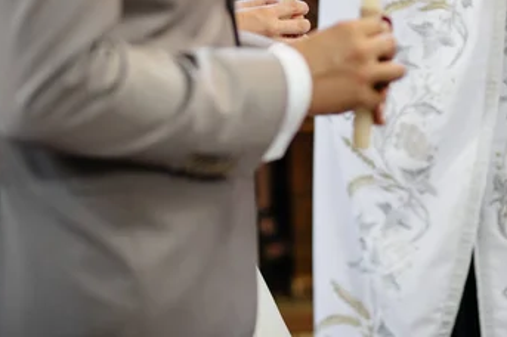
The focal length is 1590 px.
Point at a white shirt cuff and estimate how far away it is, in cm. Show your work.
Position in the image: (294, 98)
Opposite edges: (281, 157), (296, 50)
Size in pixels = sqrt((296 - 281)**2 + (157 - 50)**2) = 108 px
Physical size ~ 9.2 cm
Distance from the camera = focal length * physical size / size in pixels = 1590 * 9.2 / 108 = 135.4 cm
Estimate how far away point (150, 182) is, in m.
1.37
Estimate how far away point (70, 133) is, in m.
1.29
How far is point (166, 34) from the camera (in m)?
1.35
